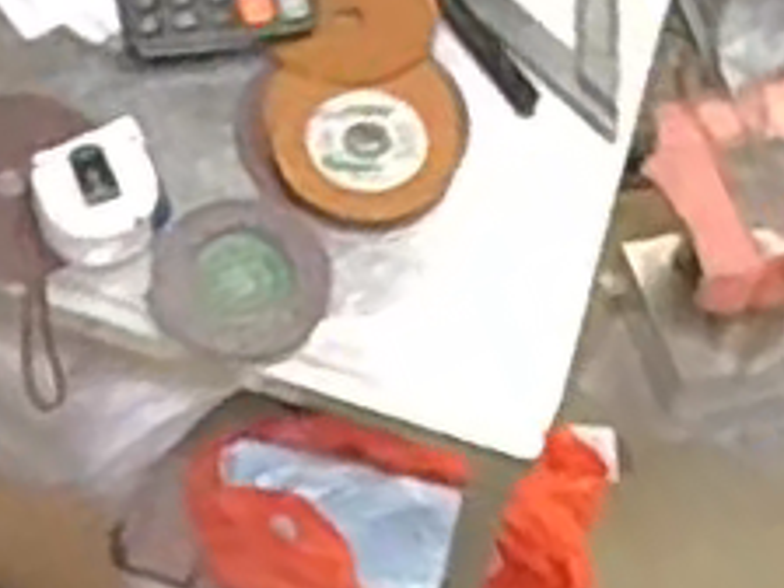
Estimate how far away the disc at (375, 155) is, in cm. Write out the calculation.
Edges: (258, 134), (469, 134)
Physical size ≈ 11.9 cm
Size in pixels = 469 − 258 = 211 px
Focal length ≈ 1970 px
Distance from the camera = focal length × physical size / size in pixels = 1970 × 11.9 / 211 = 111.1 cm
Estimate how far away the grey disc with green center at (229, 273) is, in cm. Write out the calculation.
Edges: (147, 285), (332, 285)
Physical size ≈ 10.0 cm
Size in pixels = 332 − 147 = 185 px
Distance from the camera = focal length × physical size / size in pixels = 1970 × 10.0 / 185 = 106.5 cm
